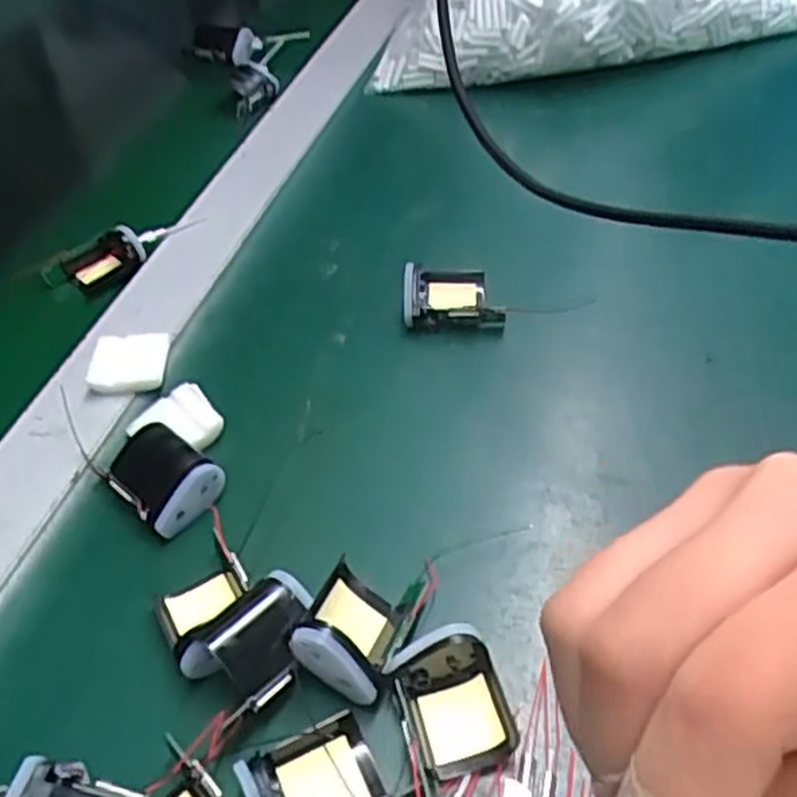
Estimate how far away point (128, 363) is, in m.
0.406
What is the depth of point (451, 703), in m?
0.270
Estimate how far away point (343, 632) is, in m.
0.276
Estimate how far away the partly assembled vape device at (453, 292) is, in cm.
42.7
